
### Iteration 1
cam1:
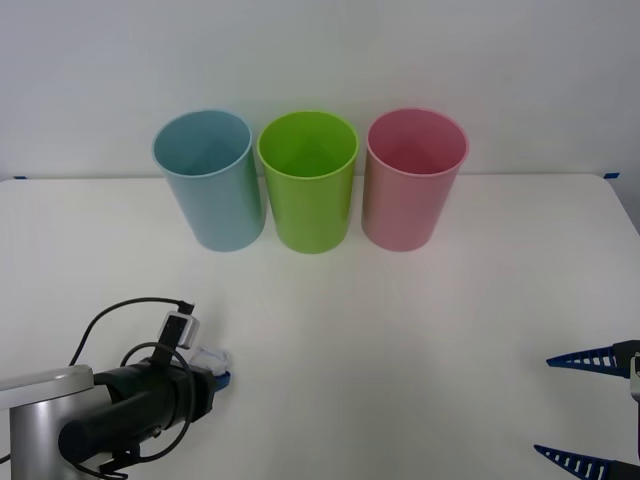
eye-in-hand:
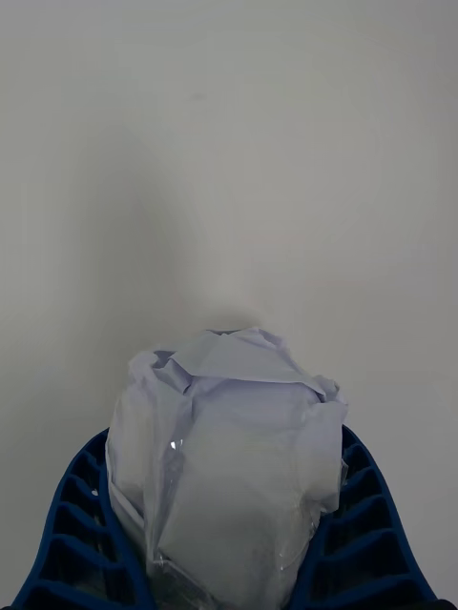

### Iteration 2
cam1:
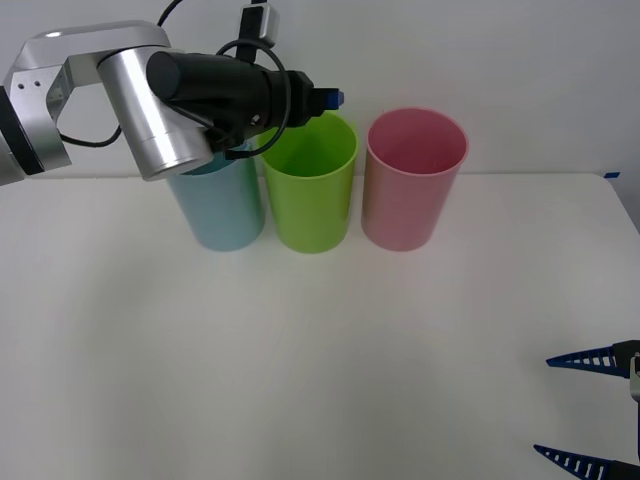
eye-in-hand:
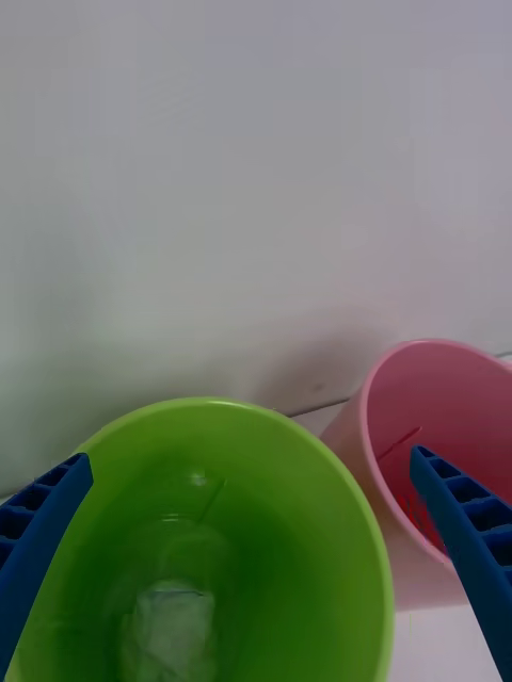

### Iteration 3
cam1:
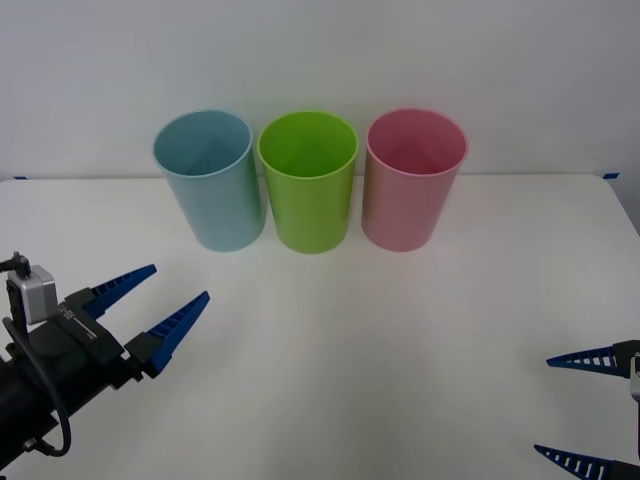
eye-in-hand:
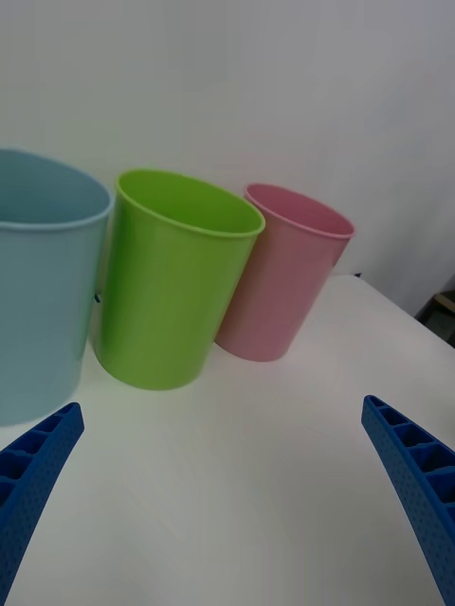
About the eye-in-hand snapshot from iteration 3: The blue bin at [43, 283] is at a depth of 28.8 centimeters.
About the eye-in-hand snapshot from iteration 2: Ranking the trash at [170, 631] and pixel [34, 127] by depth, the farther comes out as the trash at [170, 631].
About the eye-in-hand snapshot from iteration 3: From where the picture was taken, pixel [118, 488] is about 34.5 centimeters away.
